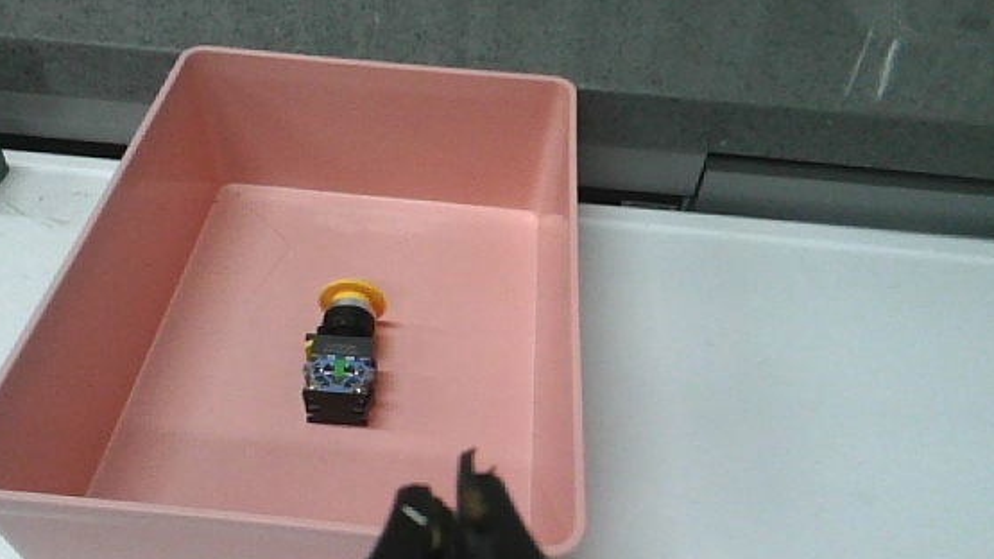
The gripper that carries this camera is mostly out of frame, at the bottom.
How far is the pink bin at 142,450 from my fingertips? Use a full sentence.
The pink bin at 142,450 lies roughly 36.9 centimetres from the fingertips.
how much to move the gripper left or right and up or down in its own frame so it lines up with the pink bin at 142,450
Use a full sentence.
To line the gripper up with the pink bin at 142,450 in its own frame, it should move 15.5 centimetres left and 15.4 centimetres down.
